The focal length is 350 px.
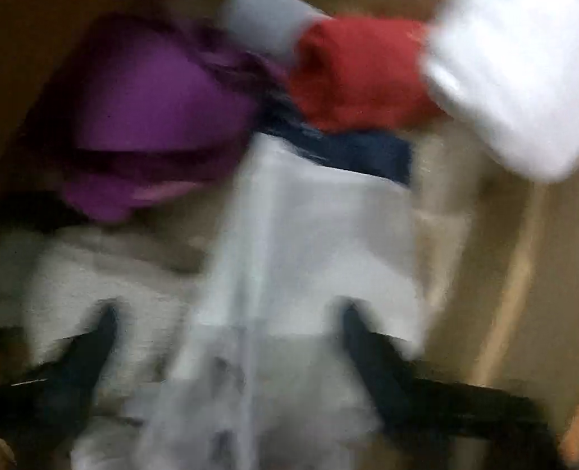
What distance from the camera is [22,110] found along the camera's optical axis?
0.248ft

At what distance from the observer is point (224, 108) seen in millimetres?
216

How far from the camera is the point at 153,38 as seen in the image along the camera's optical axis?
18.4cm

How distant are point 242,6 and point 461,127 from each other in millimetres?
186

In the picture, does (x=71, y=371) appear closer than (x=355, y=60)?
Yes

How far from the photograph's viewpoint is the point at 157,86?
6.85 inches

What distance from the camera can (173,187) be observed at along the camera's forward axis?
194mm

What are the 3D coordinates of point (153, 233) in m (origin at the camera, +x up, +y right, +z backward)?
(0.000, -0.080, -0.195)

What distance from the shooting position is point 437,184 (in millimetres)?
225

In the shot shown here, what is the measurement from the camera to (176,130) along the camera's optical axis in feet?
0.60

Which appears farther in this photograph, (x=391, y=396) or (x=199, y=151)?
(x=199, y=151)

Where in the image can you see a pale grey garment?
(289, 309)

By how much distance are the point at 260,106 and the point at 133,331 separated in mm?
157

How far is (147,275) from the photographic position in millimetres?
180

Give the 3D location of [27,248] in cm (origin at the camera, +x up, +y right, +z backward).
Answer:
(-1.2, -16.6, -17.5)

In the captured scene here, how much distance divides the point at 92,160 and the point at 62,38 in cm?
9.7

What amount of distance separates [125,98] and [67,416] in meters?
0.16

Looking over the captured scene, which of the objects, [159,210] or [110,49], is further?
[159,210]
